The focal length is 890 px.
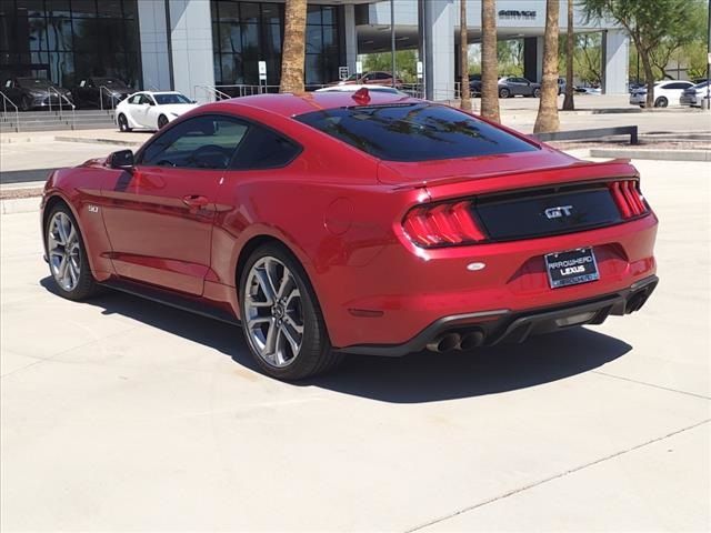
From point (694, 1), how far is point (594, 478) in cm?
4491

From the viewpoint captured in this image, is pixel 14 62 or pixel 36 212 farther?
pixel 14 62

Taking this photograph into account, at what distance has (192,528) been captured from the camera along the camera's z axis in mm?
3422

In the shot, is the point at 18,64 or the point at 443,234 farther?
the point at 18,64

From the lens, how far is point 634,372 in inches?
195

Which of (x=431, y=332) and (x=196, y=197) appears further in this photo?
(x=196, y=197)

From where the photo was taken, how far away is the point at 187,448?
4184 millimetres

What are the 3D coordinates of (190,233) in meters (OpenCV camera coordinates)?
(-1.01, -0.20, 5.49)

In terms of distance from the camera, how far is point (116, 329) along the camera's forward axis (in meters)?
6.34

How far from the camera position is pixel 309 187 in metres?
4.64

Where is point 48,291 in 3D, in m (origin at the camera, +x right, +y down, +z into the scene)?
(-2.63, 0.21, 7.66)

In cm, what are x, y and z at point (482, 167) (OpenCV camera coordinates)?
(66, -51, 461)

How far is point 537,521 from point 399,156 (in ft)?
7.03

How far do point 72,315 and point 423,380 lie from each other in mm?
3122

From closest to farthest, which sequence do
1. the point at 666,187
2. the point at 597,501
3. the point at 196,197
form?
the point at 597,501 < the point at 196,197 < the point at 666,187

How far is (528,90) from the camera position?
68562 mm

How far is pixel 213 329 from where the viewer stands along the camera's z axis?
6238 mm

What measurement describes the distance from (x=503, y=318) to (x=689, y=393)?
3.71 ft

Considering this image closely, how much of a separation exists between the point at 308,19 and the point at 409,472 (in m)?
53.1

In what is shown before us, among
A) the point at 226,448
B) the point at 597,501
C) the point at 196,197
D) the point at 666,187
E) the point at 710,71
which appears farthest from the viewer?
the point at 710,71

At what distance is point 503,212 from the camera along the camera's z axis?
434 cm

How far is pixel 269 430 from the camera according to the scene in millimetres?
4332

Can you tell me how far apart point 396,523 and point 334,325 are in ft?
4.52
